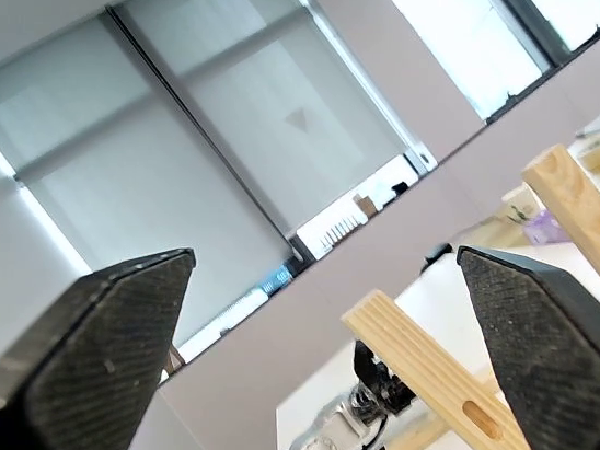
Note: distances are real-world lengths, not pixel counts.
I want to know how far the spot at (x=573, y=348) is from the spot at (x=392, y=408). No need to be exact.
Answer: 416 millimetres.
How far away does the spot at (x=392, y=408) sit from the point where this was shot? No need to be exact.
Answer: 404 millimetres.
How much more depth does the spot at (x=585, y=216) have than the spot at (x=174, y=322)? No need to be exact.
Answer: 157 millimetres.
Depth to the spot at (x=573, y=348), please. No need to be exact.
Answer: 53 millimetres.
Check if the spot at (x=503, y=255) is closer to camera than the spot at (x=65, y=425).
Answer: Nope.
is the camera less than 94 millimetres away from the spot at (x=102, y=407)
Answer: Yep.
